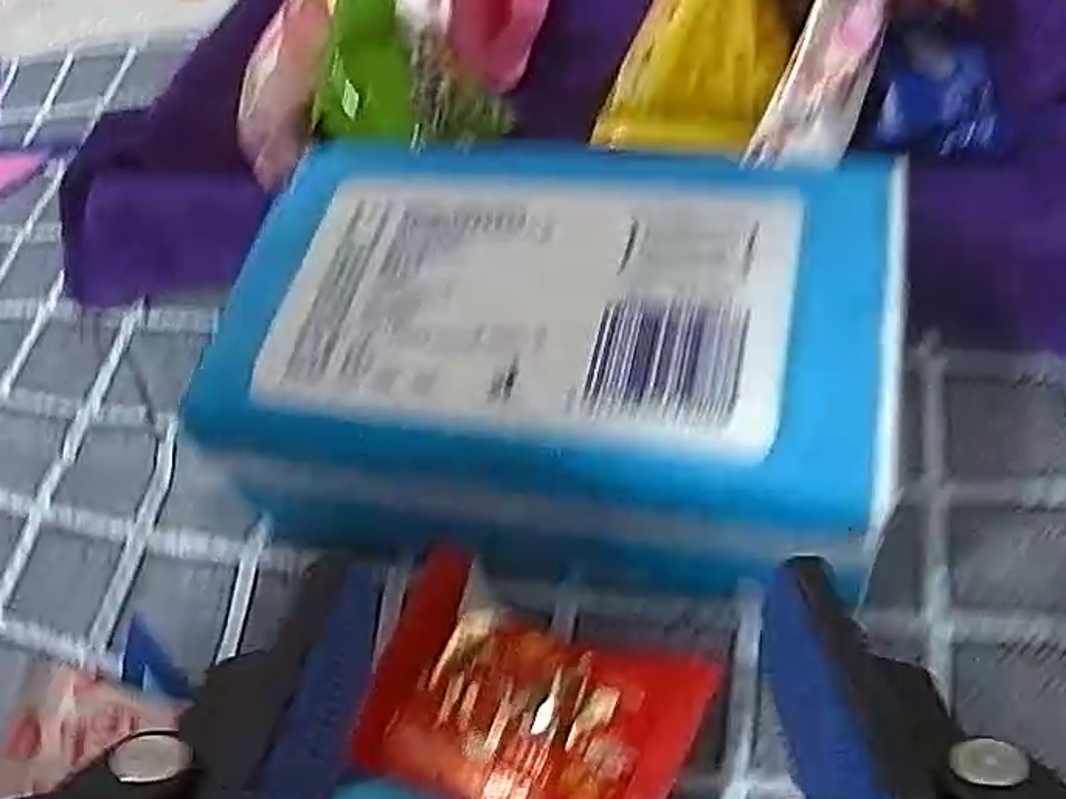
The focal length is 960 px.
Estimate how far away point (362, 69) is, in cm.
26.1
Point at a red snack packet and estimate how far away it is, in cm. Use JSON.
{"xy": [546, 737], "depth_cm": 18.6}
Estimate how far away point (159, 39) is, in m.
0.419
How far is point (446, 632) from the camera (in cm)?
20.6
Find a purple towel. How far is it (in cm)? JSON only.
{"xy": [1063, 247], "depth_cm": 21.6}
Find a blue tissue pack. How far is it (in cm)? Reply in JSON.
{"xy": [554, 359], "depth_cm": 19.2}
